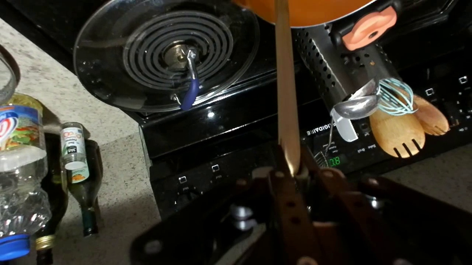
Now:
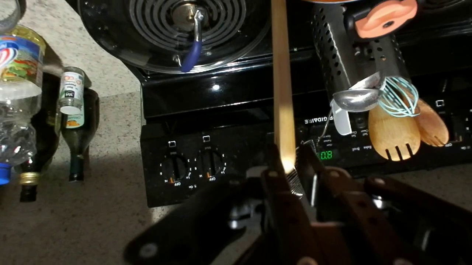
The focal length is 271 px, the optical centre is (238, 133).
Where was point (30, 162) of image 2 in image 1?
[44, 225]
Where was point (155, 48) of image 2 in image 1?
[150, 90]
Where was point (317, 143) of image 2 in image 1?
[326, 153]
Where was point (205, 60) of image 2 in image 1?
[199, 92]
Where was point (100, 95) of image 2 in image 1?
[99, 144]
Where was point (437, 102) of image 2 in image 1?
[427, 91]
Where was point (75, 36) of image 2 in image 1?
[70, 93]
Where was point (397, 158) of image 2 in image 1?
[407, 154]
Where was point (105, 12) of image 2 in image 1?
[99, 66]
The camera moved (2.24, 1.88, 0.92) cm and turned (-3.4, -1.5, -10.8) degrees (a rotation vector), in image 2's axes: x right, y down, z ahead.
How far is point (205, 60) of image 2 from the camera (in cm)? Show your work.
Same point in image 1: (199, 92)
Lens distortion: small
Without the rotation = (199, 92) rotated by (3.4, 1.5, 10.8) degrees = (216, 70)
Shift in x = 216 − 205 = 11 px
Pixels from centre = 216 − 238 = -22 px
Depth = (focal length × move right − pixels from centre × move ahead) / shift = (271 × 2.24 − (-22) × 0.92) / 11 = (607.04 − (-20.24)) / 11 = 627.28 / 11 = 57.0 cm
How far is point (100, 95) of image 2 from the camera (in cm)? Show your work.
Same point in image 1: (99, 144)
Lens distortion: small
Without the rotation = (99, 144) rotated by (3.4, 1.5, 10.8) degrees = (109, 103)
Shift in x = 109 − 100 = 9 px, too small to triangulate
Depth ≈ 74.7 cm
